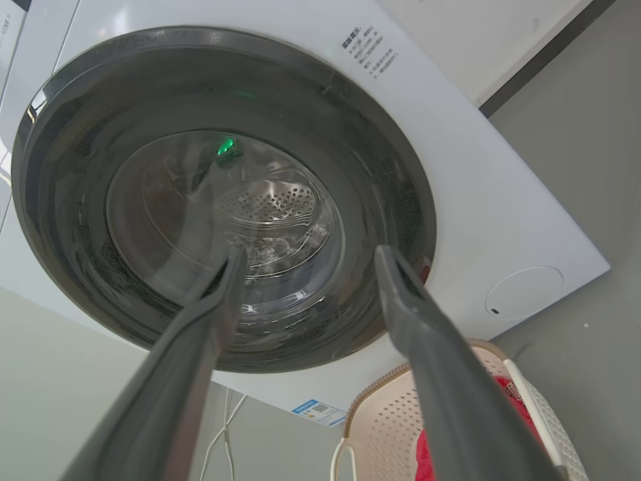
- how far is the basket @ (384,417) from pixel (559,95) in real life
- roughly 78.4 cm
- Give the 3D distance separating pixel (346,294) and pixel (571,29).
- roughly 87.5 cm
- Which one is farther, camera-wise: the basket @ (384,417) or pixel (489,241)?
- the basket @ (384,417)
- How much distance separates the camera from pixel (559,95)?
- roughly 74.8 cm
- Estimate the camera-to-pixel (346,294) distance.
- roughly 46.5 cm
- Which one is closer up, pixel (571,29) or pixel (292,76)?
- pixel (292,76)
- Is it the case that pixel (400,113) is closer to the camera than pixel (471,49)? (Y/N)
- Y
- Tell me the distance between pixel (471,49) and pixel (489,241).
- roughly 60.5 cm
